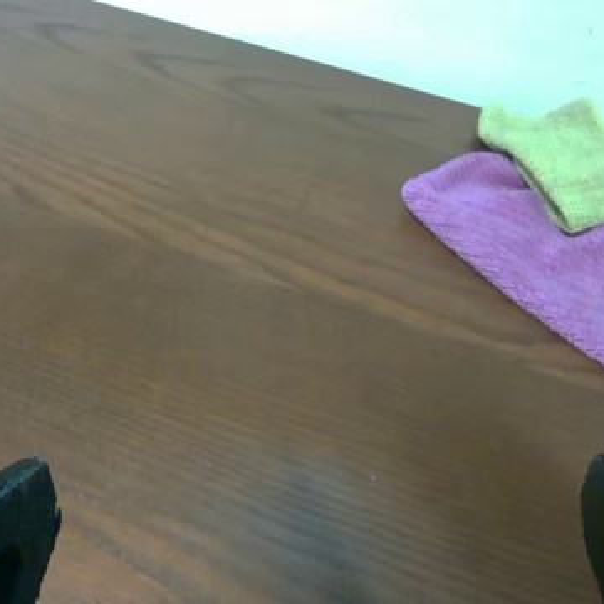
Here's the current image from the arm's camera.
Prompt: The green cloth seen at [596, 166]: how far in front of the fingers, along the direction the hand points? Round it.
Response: 13 inches

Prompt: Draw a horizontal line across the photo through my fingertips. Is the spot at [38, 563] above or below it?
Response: below

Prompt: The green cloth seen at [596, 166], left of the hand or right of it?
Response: right

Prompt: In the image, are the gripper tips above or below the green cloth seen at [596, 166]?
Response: below

